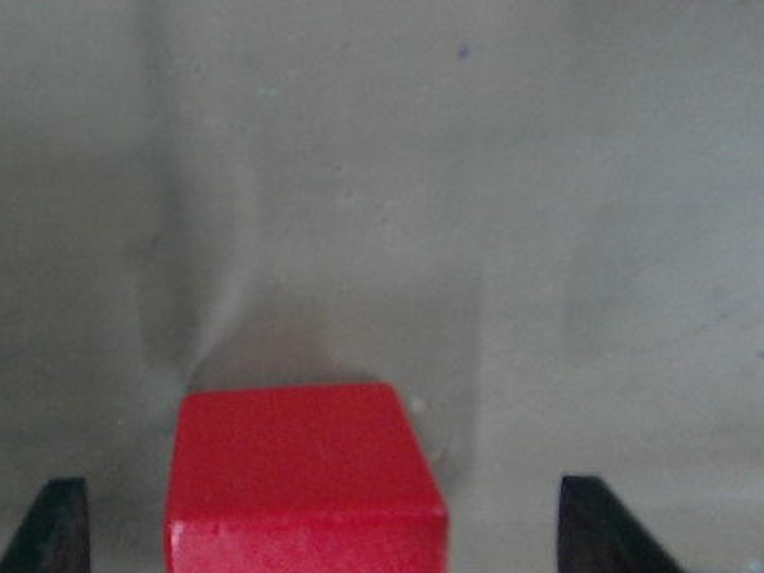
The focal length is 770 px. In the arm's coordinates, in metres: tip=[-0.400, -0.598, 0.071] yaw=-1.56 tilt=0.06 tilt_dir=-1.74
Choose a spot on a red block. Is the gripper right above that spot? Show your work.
Red block: pixel (307, 508)
Where the gripper would land: (328, 491)
Gap right in the image: about -0.005 m
Gap up in the image: about -0.003 m
Image right, in the arm's axes = (cos(yaw), sin(yaw)) = (cos(-1.56), sin(-1.56)) = (0.011, -1.000)
Image up, in the arm's axes = (-sin(yaw), cos(yaw)) = (1.000, 0.011)
Move = gap right * image right + gap up * image up = -0.005 * (0.011, -1.000) + (-0.003) * (1.000, 0.011) = (-0.003, 0.005) m
Goal = tip + move = (-0.400, -0.598) + (-0.003, 0.005) = (-0.403, -0.593) m
Length of the move = sqrt((-0.003)^2 + 0.005^2) = 0.006 m
Lined up (within 0.02 m)? 0.006 < 0.02, so yes
